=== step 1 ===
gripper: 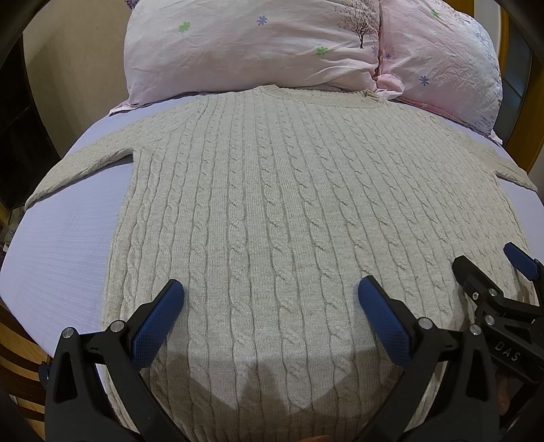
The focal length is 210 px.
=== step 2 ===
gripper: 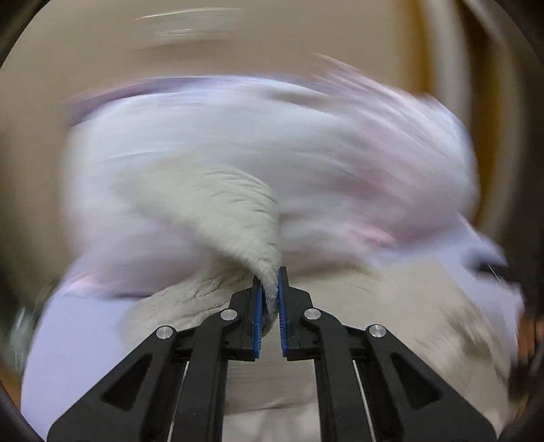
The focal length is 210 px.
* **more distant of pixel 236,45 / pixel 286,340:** Pixel 236,45.
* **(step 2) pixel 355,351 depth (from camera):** 2.3 in.
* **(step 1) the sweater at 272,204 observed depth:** 5.6 in.
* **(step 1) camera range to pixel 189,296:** 4.1 in.
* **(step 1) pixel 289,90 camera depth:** 11.0 in.
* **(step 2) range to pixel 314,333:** 2.6 in.
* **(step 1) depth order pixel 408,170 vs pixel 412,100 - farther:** Pixel 412,100.
